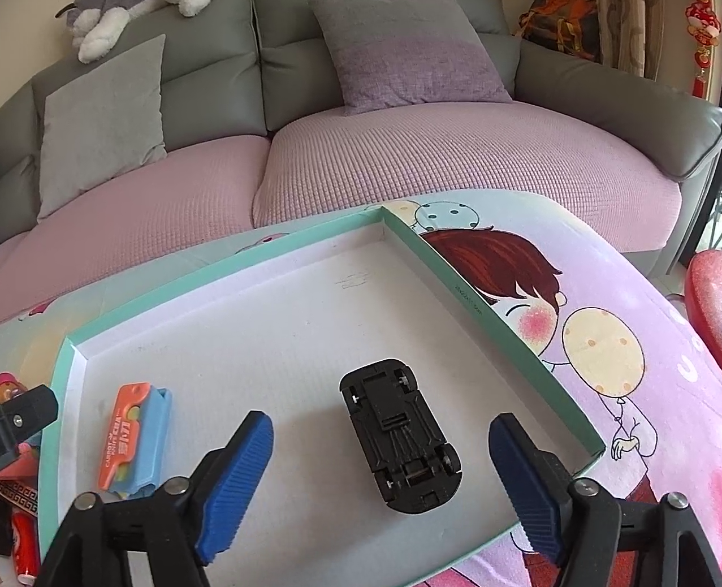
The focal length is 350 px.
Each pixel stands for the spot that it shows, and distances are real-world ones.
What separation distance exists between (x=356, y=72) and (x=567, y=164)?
0.464 m

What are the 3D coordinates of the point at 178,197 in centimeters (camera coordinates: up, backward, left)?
(14.9, -46.2, 27.5)

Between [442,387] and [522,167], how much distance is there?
0.379 metres

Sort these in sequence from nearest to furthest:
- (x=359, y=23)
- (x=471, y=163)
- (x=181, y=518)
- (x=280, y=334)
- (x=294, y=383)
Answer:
(x=181, y=518) → (x=294, y=383) → (x=280, y=334) → (x=471, y=163) → (x=359, y=23)

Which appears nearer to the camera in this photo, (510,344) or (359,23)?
(510,344)

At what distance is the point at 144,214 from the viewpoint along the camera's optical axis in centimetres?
43.6

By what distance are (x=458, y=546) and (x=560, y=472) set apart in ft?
0.253

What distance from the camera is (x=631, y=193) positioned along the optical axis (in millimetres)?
436

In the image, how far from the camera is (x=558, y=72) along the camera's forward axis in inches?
27.16

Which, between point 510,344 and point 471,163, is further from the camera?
point 471,163

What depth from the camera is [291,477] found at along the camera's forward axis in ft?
0.489

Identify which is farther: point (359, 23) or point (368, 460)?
point (359, 23)

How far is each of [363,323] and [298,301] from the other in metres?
0.052

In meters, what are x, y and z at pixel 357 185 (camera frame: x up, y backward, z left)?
(0.130, -0.407, 0.005)

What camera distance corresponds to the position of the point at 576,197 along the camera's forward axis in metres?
0.417

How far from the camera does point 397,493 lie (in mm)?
118

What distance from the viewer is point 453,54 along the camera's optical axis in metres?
0.645

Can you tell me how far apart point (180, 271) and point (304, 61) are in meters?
0.697

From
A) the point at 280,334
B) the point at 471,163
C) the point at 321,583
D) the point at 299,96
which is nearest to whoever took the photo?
the point at 321,583

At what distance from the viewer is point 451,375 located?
0.181m

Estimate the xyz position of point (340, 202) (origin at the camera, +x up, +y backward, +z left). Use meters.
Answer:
(0.107, -0.401, 0.025)

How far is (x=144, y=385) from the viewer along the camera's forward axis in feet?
0.567

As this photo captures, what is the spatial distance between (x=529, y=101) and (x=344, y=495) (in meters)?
1.018
